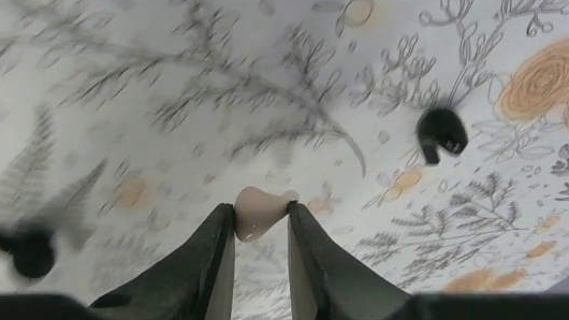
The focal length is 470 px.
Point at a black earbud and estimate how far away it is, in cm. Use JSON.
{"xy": [440, 130], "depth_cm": 17.0}
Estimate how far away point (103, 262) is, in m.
0.185
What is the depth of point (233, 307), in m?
0.245
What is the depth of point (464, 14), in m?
0.145
